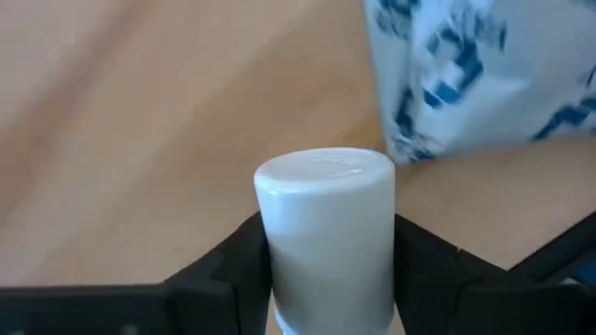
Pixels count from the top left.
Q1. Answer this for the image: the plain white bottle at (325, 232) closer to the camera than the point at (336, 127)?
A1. yes

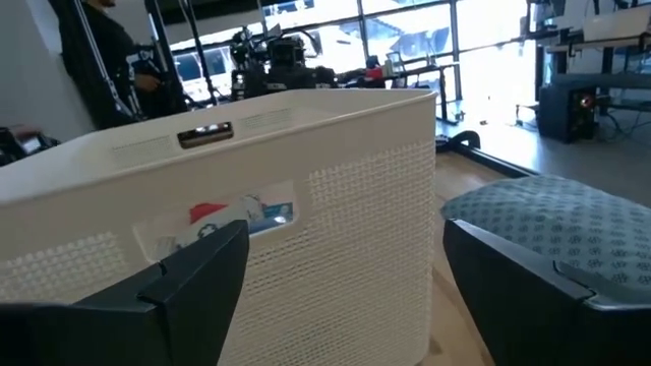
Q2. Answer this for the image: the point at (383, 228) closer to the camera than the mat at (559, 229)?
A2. yes

